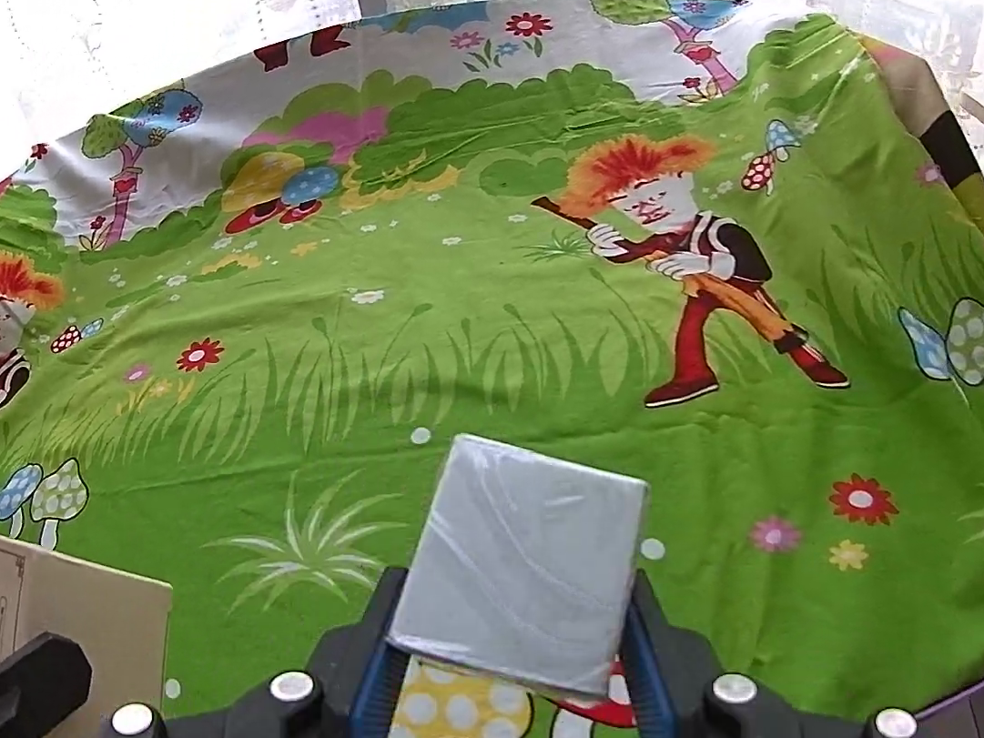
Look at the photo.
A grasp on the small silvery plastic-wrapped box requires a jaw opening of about 3.9cm.
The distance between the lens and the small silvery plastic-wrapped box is 9.8cm.
